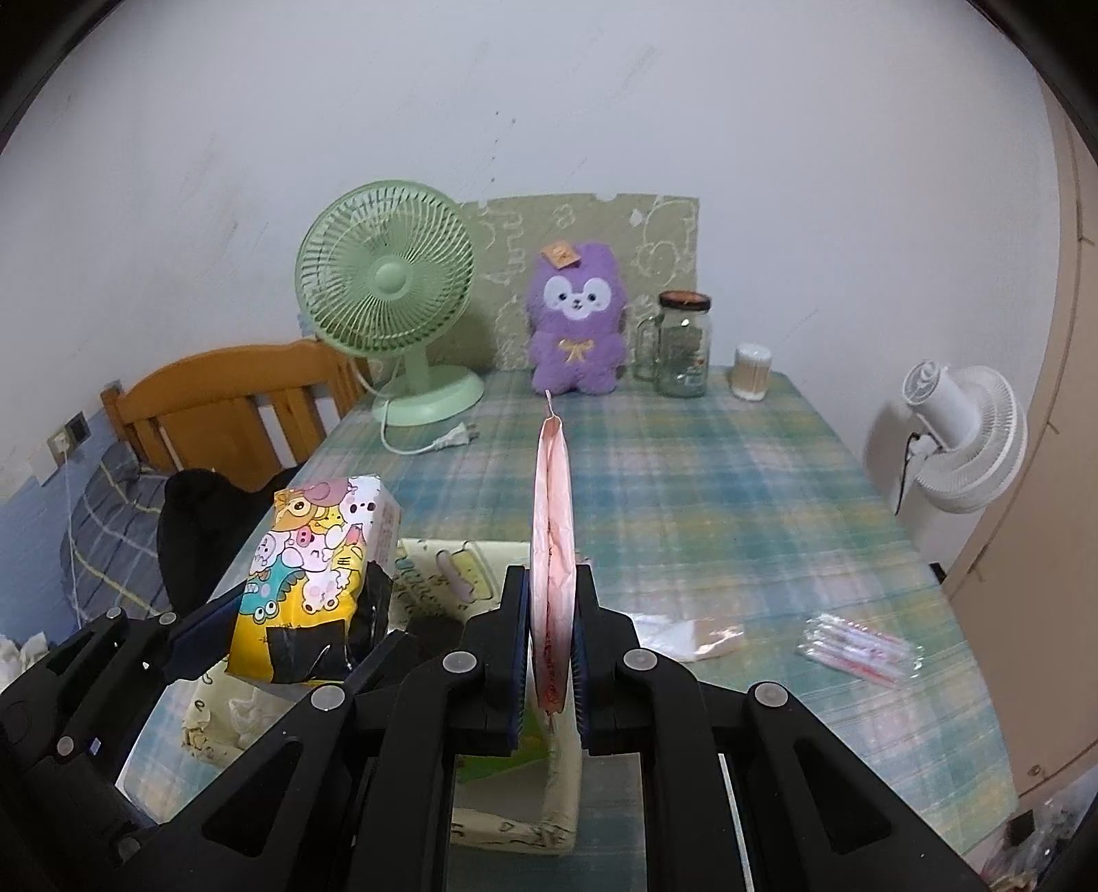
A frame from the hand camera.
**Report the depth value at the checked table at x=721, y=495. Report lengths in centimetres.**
~39.6 cm

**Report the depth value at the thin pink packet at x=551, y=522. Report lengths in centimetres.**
~10.4 cm

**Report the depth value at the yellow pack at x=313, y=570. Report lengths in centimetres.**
~11.4 cm

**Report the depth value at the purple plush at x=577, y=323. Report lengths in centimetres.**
~53.7 cm

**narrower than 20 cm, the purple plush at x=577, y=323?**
yes

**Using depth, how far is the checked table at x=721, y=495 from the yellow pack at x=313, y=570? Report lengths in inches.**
~14.7 in

